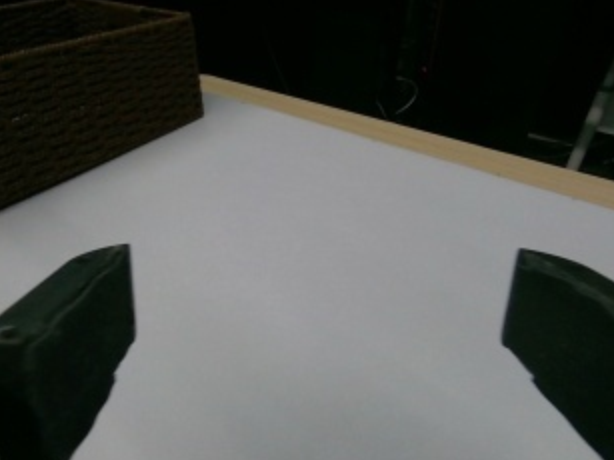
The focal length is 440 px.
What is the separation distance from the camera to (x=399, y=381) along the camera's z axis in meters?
0.251

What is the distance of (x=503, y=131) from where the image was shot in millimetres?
1575

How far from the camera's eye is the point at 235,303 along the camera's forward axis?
0.296 m

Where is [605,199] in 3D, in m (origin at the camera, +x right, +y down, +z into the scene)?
(0.284, -0.030, 0.435)

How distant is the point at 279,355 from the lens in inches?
10.38

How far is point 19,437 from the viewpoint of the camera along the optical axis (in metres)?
0.059

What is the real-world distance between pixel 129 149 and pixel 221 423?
1.115 feet

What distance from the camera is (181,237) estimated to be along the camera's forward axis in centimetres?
35.3

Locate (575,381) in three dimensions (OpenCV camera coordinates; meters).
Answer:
(0.047, 0.027, 0.079)

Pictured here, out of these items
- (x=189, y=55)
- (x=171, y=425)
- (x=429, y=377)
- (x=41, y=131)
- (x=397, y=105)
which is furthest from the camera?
(x=397, y=105)

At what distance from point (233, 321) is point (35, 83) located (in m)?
0.279

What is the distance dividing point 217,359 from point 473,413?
146 mm

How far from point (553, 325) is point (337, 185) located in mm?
338

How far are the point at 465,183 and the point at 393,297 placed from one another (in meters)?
0.172

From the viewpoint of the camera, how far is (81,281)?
0.238 feet

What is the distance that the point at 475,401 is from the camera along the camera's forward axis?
0.794 ft

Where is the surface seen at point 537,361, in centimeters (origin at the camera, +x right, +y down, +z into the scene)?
(4.4, 2.5, 8.7)

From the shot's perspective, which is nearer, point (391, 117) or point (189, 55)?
point (189, 55)

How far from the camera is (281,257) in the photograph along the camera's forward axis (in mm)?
334

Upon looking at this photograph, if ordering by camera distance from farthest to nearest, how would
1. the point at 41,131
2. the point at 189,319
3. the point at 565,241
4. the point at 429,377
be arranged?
the point at 41,131, the point at 565,241, the point at 189,319, the point at 429,377

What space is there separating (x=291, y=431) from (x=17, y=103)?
0.348 m

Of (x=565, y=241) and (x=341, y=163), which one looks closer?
(x=565, y=241)
